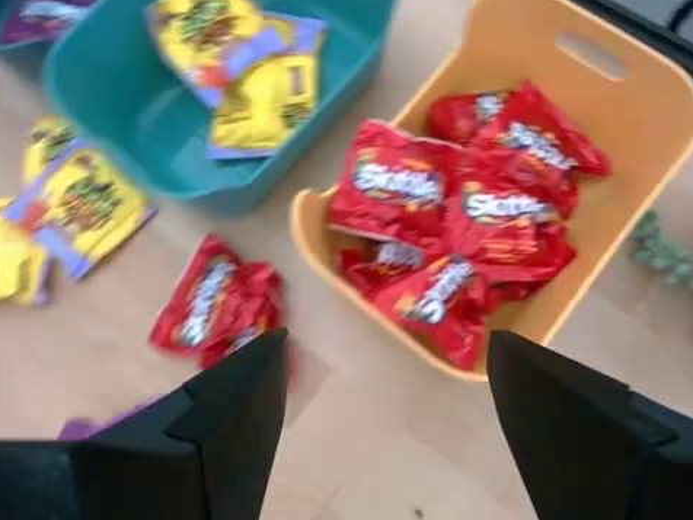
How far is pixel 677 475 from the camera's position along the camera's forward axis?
0.05m

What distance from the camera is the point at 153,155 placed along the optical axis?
34.5cm

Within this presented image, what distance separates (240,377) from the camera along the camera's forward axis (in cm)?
7.7

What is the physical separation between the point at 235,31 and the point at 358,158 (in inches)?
5.51

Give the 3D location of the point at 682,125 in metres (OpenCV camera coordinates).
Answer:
(0.179, -0.071, 0.250)

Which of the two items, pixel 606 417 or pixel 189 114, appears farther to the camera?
pixel 189 114

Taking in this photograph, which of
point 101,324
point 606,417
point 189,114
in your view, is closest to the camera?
point 606,417

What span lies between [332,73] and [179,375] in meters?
0.24

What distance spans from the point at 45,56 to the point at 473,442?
36.6 cm

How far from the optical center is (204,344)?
0.29 m

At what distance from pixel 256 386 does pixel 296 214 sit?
0.17 m

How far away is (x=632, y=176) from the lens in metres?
0.28

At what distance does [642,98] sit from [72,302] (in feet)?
1.27

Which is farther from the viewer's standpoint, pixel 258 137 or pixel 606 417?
pixel 258 137

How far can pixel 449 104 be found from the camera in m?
0.31

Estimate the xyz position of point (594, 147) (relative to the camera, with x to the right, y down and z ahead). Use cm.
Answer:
(16.3, -7.4, 30.9)

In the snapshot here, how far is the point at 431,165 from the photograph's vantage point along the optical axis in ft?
0.93

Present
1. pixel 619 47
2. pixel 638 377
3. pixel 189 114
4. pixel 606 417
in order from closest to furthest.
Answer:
pixel 606 417
pixel 619 47
pixel 638 377
pixel 189 114

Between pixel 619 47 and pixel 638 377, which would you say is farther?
pixel 638 377

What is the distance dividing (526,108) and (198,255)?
0.24 m

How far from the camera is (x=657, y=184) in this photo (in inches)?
9.22

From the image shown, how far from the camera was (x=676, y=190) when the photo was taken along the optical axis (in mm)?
313

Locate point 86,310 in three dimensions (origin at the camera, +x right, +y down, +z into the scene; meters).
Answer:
(-0.181, 0.035, 0.326)
